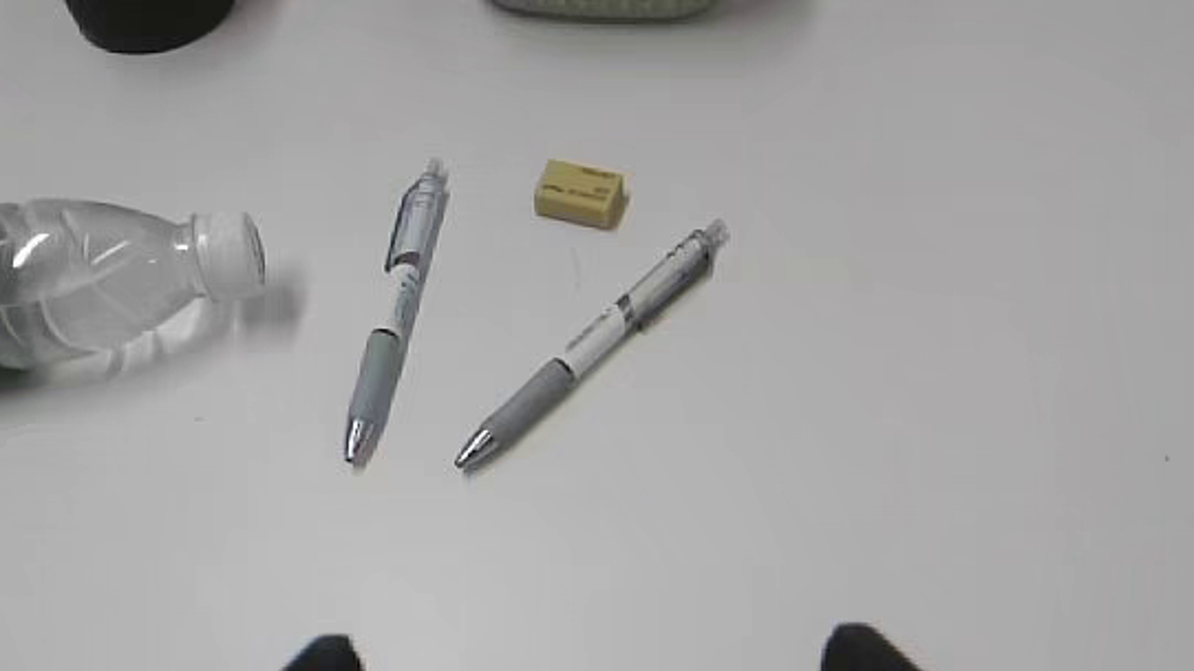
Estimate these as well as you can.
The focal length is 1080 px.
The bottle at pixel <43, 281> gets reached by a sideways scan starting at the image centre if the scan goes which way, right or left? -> left
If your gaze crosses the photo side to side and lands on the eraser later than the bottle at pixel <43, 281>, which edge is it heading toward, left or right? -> right
